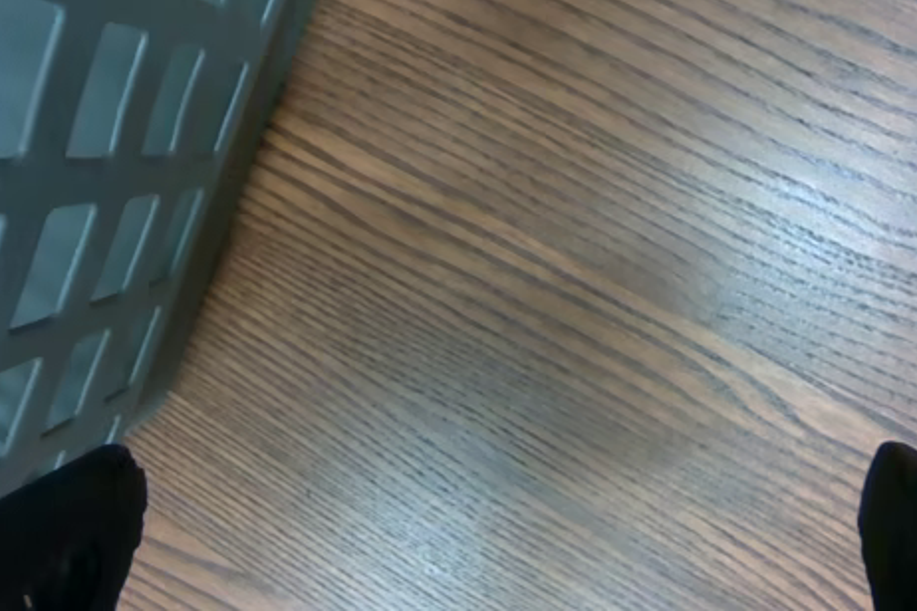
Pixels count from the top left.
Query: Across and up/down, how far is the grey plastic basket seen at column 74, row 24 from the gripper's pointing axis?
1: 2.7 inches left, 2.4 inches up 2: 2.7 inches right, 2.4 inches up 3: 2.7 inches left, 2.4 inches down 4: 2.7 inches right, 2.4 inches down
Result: 1
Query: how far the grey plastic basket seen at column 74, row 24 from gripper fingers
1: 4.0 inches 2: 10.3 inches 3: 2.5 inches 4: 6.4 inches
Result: 1
